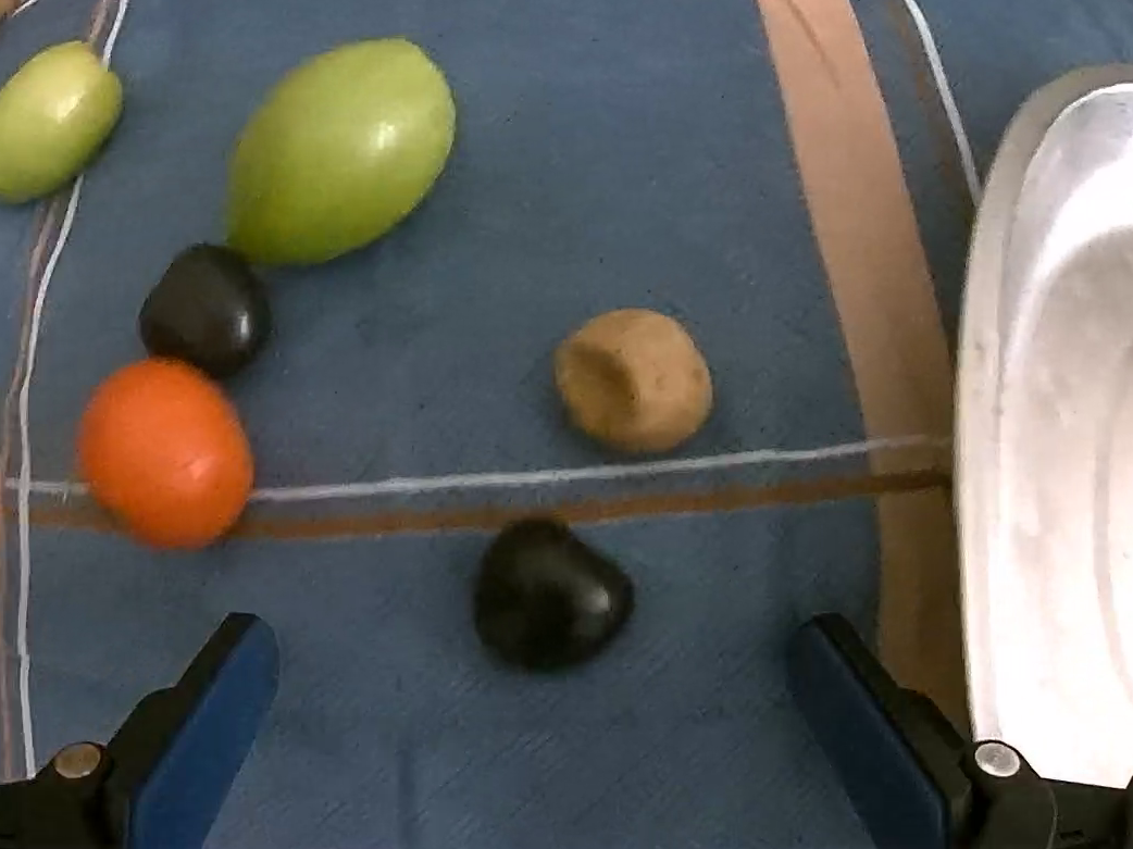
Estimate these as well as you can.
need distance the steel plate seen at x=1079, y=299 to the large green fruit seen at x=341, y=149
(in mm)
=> 167 mm
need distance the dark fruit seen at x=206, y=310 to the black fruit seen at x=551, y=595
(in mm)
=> 85 mm
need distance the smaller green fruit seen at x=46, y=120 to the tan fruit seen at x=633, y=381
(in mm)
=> 169 mm
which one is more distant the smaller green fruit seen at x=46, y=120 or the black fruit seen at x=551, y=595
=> the smaller green fruit
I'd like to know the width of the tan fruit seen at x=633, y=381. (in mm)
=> 25 mm
